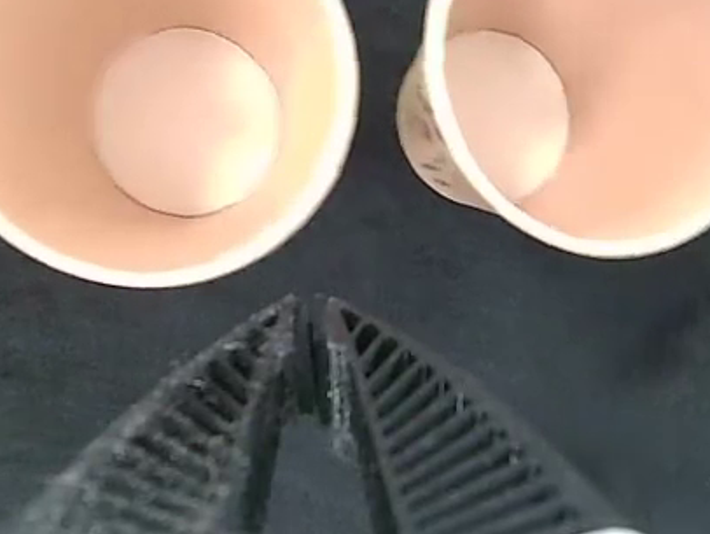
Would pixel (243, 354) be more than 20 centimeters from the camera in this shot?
no
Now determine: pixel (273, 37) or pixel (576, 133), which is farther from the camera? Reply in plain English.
It would be pixel (576, 133).
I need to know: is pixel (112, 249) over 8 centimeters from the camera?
yes
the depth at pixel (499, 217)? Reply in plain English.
Pixel (499, 217) sits about 23.8 centimeters away.
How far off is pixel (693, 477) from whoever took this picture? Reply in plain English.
I'd estimate 25.5 centimeters.
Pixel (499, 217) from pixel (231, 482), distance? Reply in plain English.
About 15.8 centimeters, straight-line.
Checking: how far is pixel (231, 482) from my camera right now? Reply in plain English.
About 9.6 centimeters.
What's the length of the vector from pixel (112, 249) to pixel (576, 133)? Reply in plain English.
About 13.8 centimeters apart.
